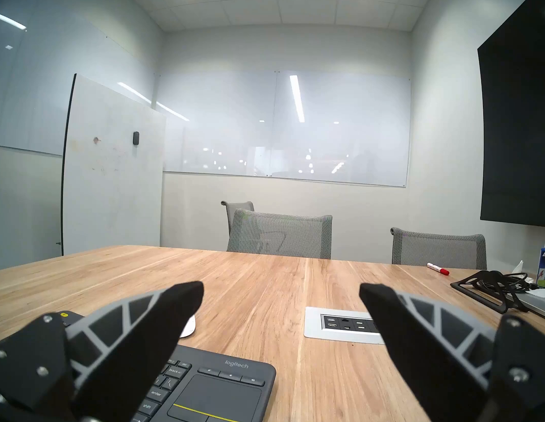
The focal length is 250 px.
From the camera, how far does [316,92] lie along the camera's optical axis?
8.794 ft

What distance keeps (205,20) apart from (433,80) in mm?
2600

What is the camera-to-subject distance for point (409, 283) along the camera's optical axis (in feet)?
2.30

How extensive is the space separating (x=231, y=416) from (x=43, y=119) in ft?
7.98

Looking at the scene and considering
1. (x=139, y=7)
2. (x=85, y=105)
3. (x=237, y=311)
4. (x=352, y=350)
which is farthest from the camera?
(x=139, y=7)

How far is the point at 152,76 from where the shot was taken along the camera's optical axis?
288.6cm

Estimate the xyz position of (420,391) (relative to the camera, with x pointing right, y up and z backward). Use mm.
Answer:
(46, -56, -65)

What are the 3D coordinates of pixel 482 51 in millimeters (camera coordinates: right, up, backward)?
(1111, 867, -1052)

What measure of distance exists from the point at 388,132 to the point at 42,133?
3.16 meters

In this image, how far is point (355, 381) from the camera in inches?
10.81

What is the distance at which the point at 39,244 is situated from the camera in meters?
1.68

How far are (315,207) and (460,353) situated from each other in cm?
268.6

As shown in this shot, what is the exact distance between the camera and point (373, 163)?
2592 millimetres

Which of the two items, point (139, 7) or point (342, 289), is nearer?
point (342, 289)

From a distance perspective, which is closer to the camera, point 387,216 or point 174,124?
point 387,216

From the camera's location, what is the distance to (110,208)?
213.1 cm

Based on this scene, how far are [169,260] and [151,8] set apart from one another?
318.8 cm

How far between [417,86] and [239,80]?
1935mm

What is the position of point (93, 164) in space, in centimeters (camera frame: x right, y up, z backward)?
(-145.9, 38.4, -190.1)

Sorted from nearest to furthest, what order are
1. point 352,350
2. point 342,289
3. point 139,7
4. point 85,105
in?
point 352,350, point 342,289, point 85,105, point 139,7

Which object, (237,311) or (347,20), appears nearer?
(237,311)

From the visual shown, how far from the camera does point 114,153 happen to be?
2108 mm

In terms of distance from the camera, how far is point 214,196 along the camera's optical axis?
2.90 meters
